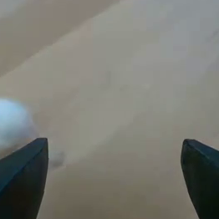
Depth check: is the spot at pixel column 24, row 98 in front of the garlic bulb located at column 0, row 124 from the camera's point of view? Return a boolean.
False
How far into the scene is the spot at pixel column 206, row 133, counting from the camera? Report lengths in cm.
The camera is 21.8 cm from the spot at pixel column 206, row 133.
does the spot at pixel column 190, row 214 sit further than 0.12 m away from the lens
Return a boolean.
True
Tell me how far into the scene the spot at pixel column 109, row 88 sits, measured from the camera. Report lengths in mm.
223 mm, roughly.
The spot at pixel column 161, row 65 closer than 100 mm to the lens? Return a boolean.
False
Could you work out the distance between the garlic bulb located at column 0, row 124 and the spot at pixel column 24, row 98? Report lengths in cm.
Roughly 5.1 cm.
